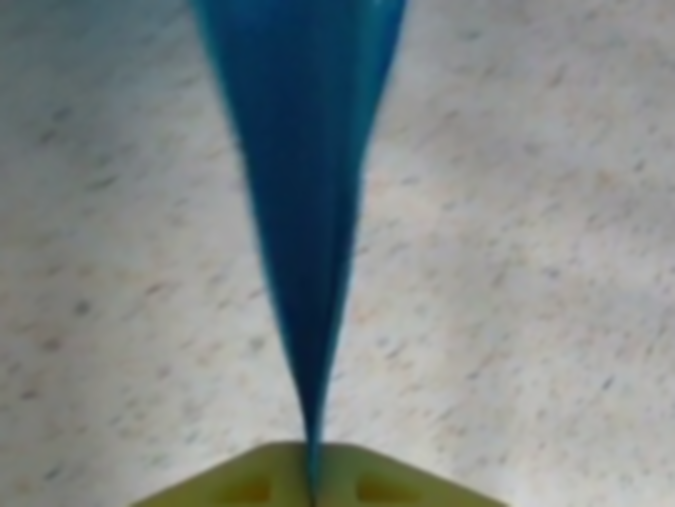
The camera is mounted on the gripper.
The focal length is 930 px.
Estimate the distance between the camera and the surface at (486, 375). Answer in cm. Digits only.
30.6
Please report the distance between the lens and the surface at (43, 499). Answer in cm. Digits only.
21.5
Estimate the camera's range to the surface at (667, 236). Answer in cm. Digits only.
35.6
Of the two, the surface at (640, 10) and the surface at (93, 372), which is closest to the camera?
surface at (93, 372)
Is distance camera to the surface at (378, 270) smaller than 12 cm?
No.
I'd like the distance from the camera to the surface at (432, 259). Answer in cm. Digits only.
27.8
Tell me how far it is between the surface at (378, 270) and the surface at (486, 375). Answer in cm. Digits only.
6.4
